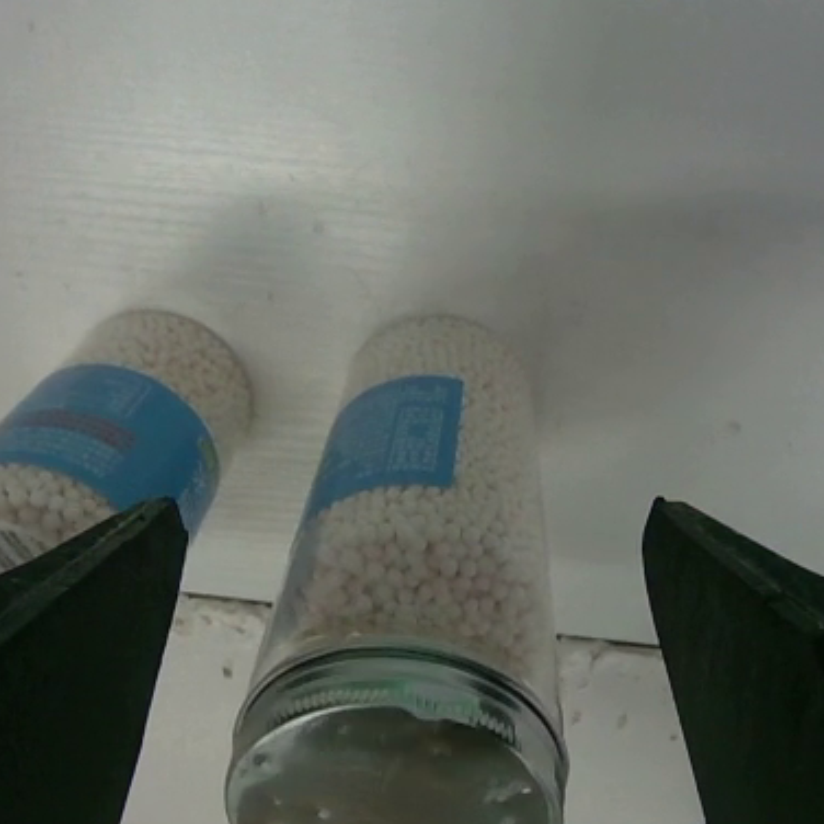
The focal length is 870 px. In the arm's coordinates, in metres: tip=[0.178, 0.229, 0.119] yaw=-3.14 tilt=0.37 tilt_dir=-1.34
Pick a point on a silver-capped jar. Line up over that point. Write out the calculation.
Silver-capped jar: at (399, 774)
Going straight down, the gripper lands at: (449, 276)
Error right in the image ≈ 0.001 m
Error up in the image ≈ -0.027 m
Image right, in the arm's axes = (cos(yaw), sin(yaw)) = (cos(-3.14), sin(-3.14)) = (-1.000, -0.002)
Image up, in the arm's axes = (-sin(yaw), cos(yaw)) = (0.002, -1.000)
Move = error right × image right + error up × image up = 0.001 × (-1.000, -0.002) + (-0.027) × (0.002, -1.000) = (-0.001, 0.027) m
Goal = tip + move = (0.178, 0.229) + (-0.001, 0.027) = (0.177, 0.256) m
Distance to move = √((-0.001)² + 0.027²) = 0.027 m
Lined up already (within 0.02 m)? 0.027 ≥ 0.02, so no
